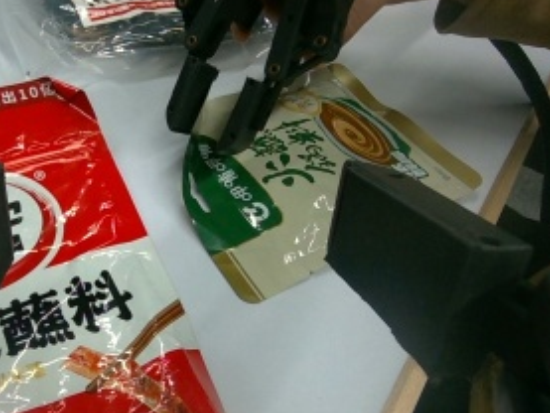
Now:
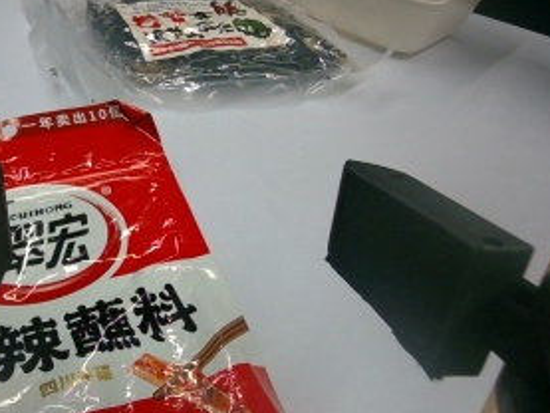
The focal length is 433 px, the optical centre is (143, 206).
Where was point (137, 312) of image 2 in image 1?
[72, 304]
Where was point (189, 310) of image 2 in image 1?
[125, 298]
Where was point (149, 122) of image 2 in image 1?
[84, 99]
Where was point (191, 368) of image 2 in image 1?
[125, 357]
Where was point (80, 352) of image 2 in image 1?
[12, 350]
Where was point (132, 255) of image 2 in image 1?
[67, 242]
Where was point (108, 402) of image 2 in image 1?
[39, 400]
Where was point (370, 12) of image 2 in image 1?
out of view
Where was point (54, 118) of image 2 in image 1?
out of view
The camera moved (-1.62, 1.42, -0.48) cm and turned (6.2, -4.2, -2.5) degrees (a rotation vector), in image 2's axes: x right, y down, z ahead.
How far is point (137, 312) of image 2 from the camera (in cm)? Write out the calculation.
In image 1: (72, 304)
Lens distortion: small
With the camera's turn undone = (72, 304) rotated by (-6.2, 4.2, 2.5) degrees = (97, 351)
Parallax in x = 97 − 137 = -40 px
Pixels from centre = 97 − 143 = -46 px
Depth = (focal length × move right − pixels from centre × move ahead) ÷ parallax = (433 × (-1.62) − (-46) × (-0.48)) ÷ (-40) = (-701.46 − 22.08) ÷ (-40) = -723.54 ÷ (-40) = 18.1 cm
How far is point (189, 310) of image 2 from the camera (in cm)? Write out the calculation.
In image 1: (125, 298)
Lens distortion: small
With the camera's turn undone = (125, 298) rotated by (-6.2, 4.2, 2.5) degrees = (152, 348)
Parallax in y = 348 − 310 = 38 px
Pixels from centre = 348 − 206 = 142 px
Depth = (focal length × move down − pixels from centre × move ahead) ÷ parallax = (433 × 1.42 − 142 × (-0.48)) ÷ 38 = (614.86 − (-68.16)) ÷ 38 = 683.02 ÷ 38 = 18.0 cm
